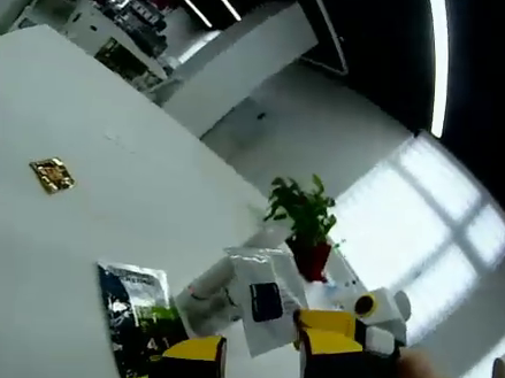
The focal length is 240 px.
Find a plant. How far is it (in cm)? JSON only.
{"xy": [306, 208], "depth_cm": 105.7}
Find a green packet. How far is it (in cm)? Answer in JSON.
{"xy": [143, 318], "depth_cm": 25.6}
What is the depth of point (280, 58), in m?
2.62
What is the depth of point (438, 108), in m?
1.57
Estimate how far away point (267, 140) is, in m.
3.20
